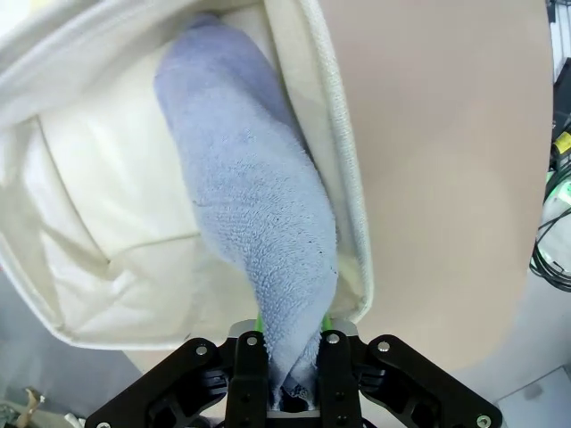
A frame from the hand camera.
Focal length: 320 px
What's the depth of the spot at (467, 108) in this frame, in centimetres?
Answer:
26.2 cm
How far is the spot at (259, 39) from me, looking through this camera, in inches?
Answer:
8.9 in
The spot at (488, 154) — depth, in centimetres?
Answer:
28.6 cm
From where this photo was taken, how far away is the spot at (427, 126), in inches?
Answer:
10.7 in
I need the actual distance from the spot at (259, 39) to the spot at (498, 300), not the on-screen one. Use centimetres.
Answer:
46.6 cm
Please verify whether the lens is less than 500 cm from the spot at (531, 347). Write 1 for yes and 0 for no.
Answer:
1
